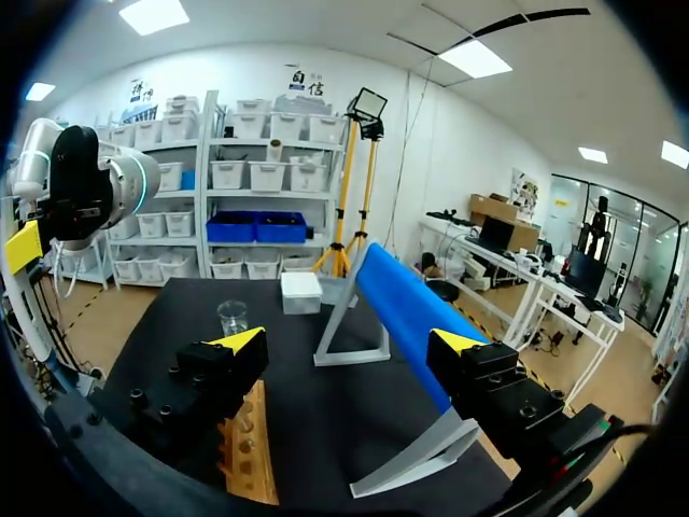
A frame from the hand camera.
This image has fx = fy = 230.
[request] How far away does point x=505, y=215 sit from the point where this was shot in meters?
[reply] 2.90m.
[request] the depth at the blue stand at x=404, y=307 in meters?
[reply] 0.23m.
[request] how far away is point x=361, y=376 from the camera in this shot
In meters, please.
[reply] 0.41m.
